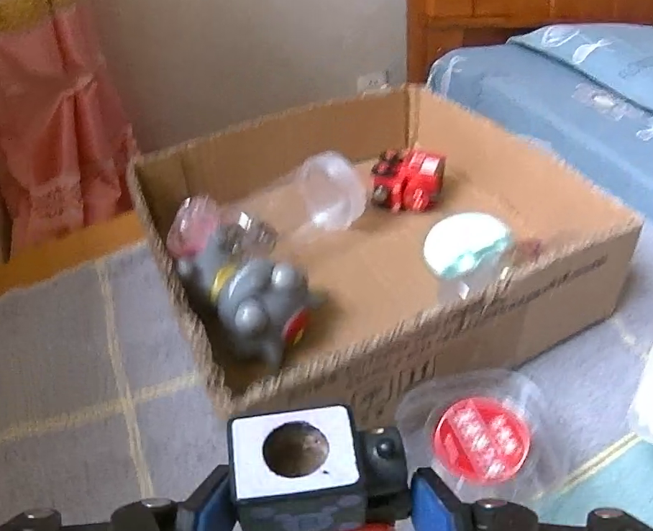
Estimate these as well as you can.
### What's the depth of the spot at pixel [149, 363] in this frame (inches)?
About 12 in.

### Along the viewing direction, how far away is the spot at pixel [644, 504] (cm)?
About 22 cm.

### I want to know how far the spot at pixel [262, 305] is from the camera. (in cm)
About 27 cm.

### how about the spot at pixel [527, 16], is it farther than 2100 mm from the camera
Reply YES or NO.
NO.

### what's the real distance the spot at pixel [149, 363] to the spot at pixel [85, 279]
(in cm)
About 11 cm.

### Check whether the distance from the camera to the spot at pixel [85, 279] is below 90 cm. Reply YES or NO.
YES.

